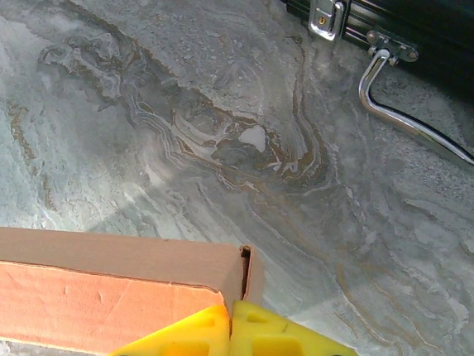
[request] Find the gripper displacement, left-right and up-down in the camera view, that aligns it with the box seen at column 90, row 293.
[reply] Left 0.040 meters, up 0.009 meters
